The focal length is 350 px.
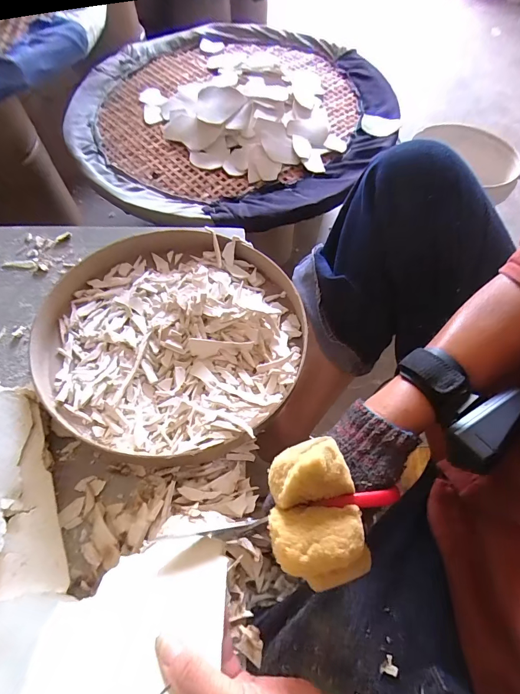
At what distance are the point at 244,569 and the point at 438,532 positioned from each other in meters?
0.18

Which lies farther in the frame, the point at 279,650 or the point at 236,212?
the point at 236,212

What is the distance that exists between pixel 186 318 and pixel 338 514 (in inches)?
10.76

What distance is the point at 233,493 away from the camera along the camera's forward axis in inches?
13.84

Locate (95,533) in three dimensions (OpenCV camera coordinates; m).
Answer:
(-0.156, 0.178, 0.336)

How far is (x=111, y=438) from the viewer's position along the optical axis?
364mm

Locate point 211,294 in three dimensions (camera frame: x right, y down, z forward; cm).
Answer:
(-6.0, -6.4, 43.3)

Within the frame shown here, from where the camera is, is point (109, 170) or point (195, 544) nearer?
point (195, 544)

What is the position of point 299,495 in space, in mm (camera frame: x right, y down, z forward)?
(26, 97, 231)

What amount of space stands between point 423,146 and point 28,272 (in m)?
0.52

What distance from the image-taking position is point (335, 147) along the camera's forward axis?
87.1 centimetres

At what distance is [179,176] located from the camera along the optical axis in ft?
2.81

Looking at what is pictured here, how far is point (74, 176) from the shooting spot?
3.998 feet

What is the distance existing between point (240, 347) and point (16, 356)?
276 mm

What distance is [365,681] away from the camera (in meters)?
0.32

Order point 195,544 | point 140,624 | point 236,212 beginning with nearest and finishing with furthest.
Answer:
1. point 140,624
2. point 195,544
3. point 236,212

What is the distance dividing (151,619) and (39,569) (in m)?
0.15

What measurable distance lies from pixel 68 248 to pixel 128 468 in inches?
13.37

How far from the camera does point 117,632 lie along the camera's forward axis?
0.749 feet

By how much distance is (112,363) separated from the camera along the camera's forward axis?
406 mm

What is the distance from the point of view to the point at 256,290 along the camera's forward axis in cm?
46.8

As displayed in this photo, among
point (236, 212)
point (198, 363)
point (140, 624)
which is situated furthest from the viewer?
point (236, 212)

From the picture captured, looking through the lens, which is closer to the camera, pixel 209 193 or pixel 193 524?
pixel 193 524
